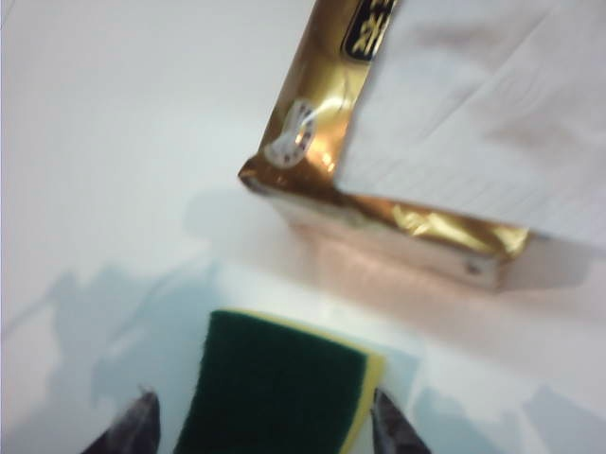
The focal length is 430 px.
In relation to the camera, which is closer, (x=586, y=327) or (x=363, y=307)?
(x=586, y=327)

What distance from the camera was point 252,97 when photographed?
0.795ft

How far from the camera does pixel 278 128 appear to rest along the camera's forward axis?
150 millimetres

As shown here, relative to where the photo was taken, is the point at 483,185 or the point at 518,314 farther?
the point at 518,314

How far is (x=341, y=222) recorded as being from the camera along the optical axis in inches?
5.90

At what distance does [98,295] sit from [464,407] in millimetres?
200

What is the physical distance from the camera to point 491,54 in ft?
0.419

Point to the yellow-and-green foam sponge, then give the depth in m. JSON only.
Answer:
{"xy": [279, 388], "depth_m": 0.158}

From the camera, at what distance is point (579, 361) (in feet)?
0.490

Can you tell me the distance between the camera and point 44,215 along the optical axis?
28.7 cm

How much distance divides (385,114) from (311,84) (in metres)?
0.029

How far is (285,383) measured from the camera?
15.8cm

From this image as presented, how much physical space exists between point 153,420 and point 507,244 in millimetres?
100

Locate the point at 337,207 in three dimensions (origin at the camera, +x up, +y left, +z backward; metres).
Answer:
(0.006, -0.009, -0.139)

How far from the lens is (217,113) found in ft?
0.819

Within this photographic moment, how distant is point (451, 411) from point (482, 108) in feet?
0.358

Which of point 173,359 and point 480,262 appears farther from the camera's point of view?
point 173,359

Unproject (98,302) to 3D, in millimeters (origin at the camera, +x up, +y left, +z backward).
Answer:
(-44, 119, -246)
